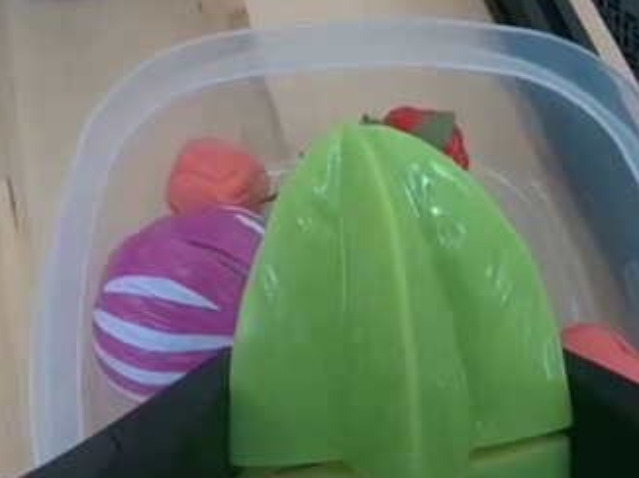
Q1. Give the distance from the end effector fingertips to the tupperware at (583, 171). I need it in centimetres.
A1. 12.2

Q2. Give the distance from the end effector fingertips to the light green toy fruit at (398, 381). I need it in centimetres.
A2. 2.7

